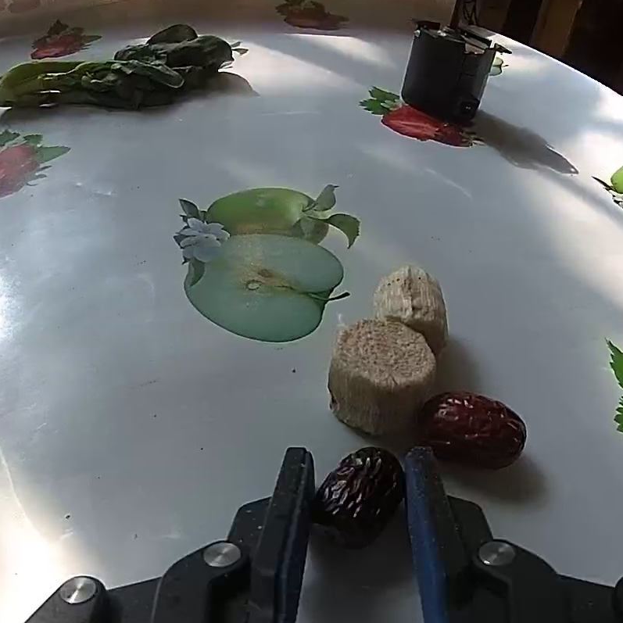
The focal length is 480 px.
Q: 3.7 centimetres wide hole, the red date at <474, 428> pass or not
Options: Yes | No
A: Yes
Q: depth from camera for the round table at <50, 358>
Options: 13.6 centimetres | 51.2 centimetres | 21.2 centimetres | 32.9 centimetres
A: 13.6 centimetres
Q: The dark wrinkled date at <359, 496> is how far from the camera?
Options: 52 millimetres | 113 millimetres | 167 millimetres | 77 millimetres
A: 113 millimetres
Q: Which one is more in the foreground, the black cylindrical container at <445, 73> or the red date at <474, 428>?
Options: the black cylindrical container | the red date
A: the red date
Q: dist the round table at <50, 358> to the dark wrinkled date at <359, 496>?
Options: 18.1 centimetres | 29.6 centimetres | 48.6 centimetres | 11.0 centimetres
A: 11.0 centimetres
